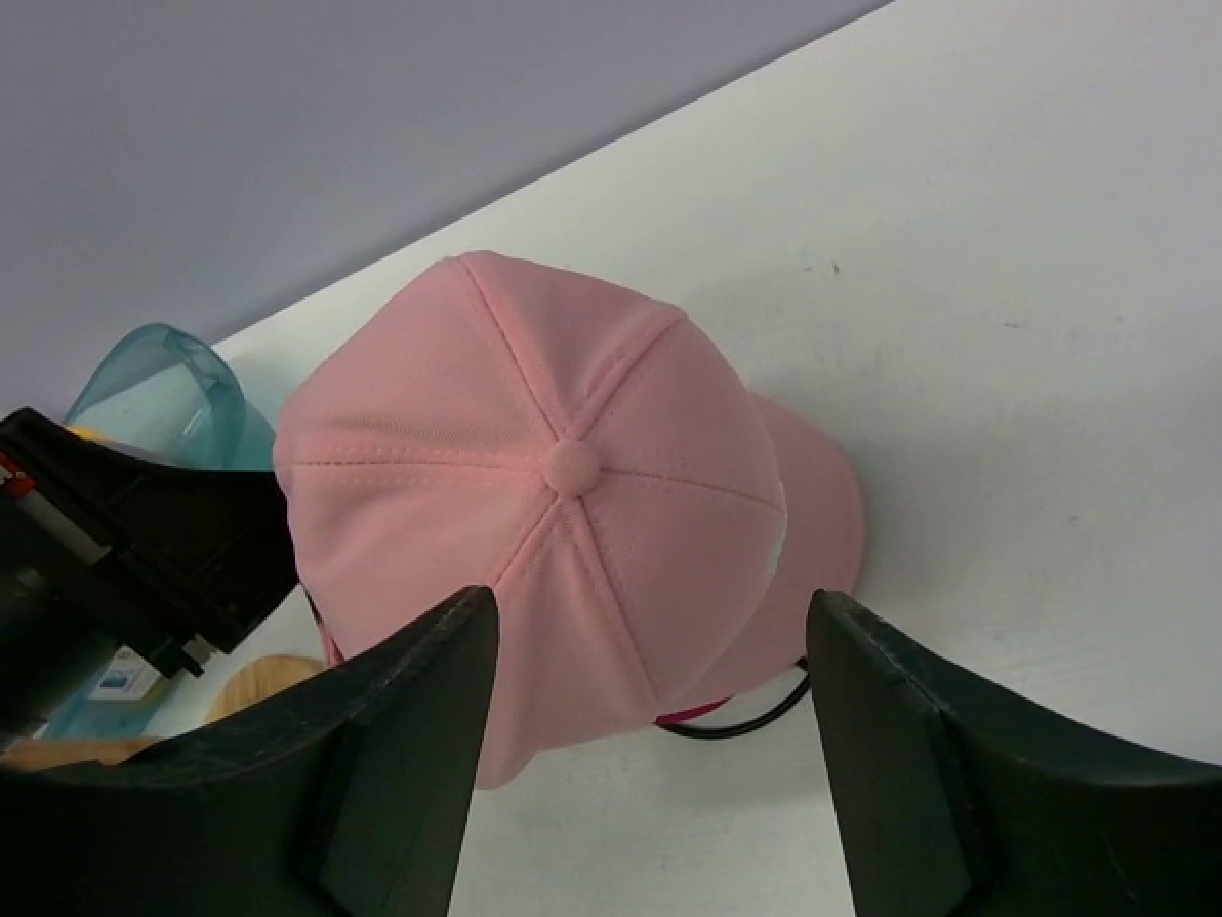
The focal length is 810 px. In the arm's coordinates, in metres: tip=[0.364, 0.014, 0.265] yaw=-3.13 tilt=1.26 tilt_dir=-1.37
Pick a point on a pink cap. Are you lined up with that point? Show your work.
Pink cap: pixel (530, 431)
Where the gripper would land if lowered vertically: (941, 700)
Offset right in the picture ~ -0.043 m
Offset up in the picture ~ 0.050 m
Picture right, in the arm's axes = (cos(yaw), sin(yaw)) = (cos(-3.13), sin(-3.13)) = (-1.000, -0.012)
Picture up, in the arm's axes = (-sin(yaw), cos(yaw)) = (0.012, -1.000)
Move = offset right * picture right + offset up * picture up = -0.043 * (-1.000, -0.012) + 0.050 * (0.012, -1.000) = (0.044, -0.049) m
Goal = tip + move = (0.364, 0.014) + (0.044, -0.049) = (0.408, -0.035) m
Distance to move = sqrt(0.044**2 + (-0.049)**2) = 0.066 m
Lined up (within 0.02 m)? 0.066 >= 0.02, so no
